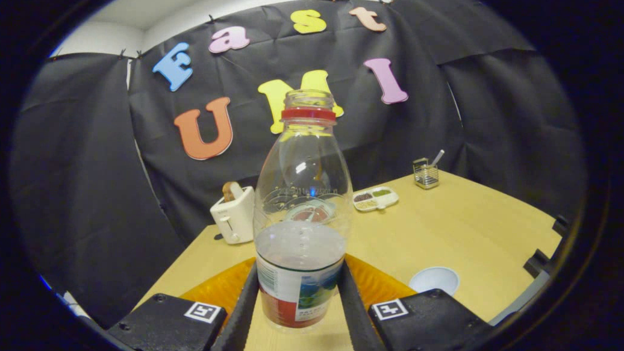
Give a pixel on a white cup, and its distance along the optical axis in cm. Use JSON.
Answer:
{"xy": [434, 280], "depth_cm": 18.9}

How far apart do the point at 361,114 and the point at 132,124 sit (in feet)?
4.031

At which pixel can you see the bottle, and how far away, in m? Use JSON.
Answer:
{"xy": [300, 223], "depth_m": 0.094}

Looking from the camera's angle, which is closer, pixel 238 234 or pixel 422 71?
pixel 238 234

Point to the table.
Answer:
(465, 229)

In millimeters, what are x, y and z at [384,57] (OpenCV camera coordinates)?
(415, -746, 849)

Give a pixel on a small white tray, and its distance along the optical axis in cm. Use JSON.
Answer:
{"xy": [375, 198], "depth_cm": 63.8}

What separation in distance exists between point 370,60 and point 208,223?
1.295 m

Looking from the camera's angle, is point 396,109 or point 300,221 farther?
point 396,109

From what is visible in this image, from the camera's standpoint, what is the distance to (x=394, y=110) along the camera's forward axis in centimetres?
88.2

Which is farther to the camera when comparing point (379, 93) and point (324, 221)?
point (379, 93)

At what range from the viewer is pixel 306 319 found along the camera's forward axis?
0.102m

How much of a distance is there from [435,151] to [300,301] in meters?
1.094

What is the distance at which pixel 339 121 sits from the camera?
85.9 centimetres

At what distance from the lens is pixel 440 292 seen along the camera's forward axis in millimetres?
65

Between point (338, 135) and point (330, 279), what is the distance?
81.3cm

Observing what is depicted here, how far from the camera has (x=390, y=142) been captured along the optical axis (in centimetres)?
89.3

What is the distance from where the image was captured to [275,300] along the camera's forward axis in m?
0.099

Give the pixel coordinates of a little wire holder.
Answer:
(426, 174)

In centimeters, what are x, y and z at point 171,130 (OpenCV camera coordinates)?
(-71.9, -28.0, 81.0)

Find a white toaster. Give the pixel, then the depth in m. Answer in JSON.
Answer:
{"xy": [234, 217], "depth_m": 0.572}

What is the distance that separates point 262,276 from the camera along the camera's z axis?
0.336 ft

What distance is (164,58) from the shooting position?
76.3 centimetres
